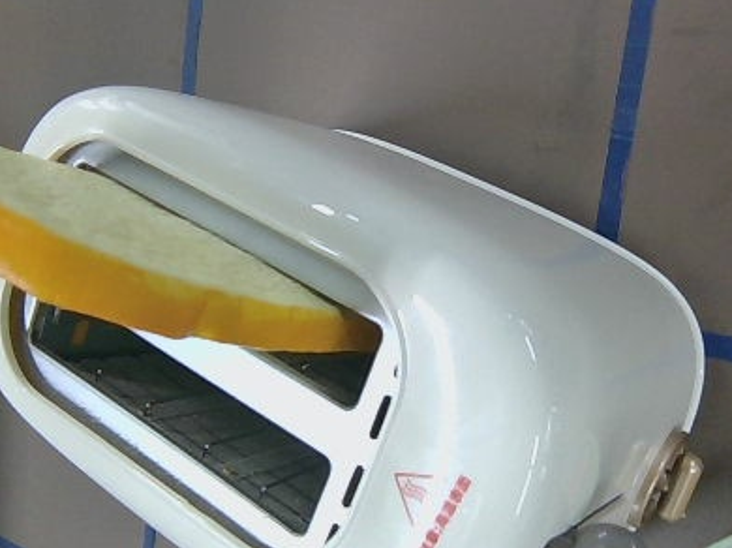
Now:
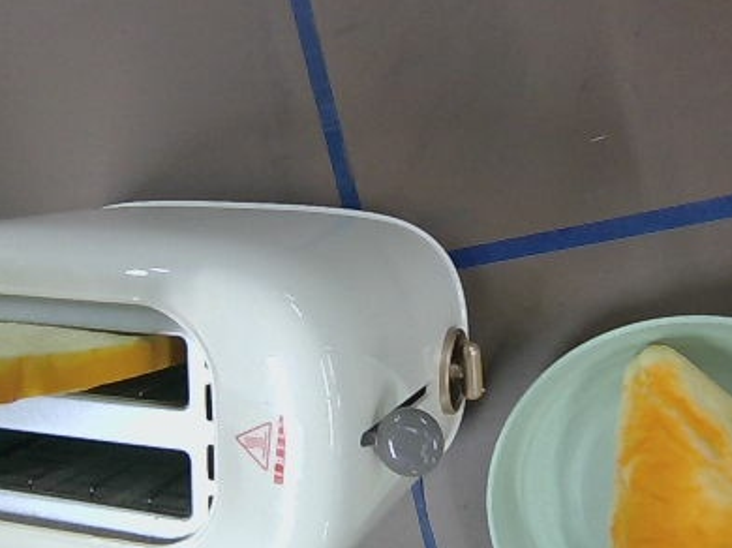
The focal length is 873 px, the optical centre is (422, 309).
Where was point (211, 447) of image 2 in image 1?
[360, 469]
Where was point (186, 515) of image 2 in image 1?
[299, 530]
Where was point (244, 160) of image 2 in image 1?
[507, 137]
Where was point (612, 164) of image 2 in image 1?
out of view
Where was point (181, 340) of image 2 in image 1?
[377, 329]
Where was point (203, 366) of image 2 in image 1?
[392, 373]
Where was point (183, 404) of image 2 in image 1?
[348, 403]
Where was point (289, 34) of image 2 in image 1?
[619, 15]
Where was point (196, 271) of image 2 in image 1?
[431, 258]
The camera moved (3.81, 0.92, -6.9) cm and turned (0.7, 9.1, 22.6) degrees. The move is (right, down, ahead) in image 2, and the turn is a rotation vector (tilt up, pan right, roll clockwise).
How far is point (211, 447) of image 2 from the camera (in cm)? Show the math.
Same point in image 1: (360, 469)
Lens distortion: small
Corrected for the turn = (360, 469) rotated by (-0.7, -9.1, -22.6) degrees = (292, 522)
Shift in x = 292 - 211 = 81 px
Pixels from centre = 292 - 422 = -130 px
Depth = (focal length × move right - pixels from centre × move ahead) / shift = (873 × 3.81 - (-130) × (-6.9)) / 81 = (3326.13 - 897) / 81 = 2429.13 / 81 = 30.0 cm
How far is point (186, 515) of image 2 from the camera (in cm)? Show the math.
Same point in image 1: (299, 530)
Lens distortion: small
Corrected for the turn = (299, 530) rotated by (-0.7, -9.1, -22.6) degrees = (257, 606)
Shift in y = 606 - 515 = 91 px
Pixels from centre = 606 - 309 = 297 px
Depth = (focal length × move down - pixels from centre × move ahead) / shift = (873 × 0.92 - 297 × (-6.9)) / 91 = (803.16 - (-2049.3)) / 91 = 2852.46 / 91 = 31.3 cm
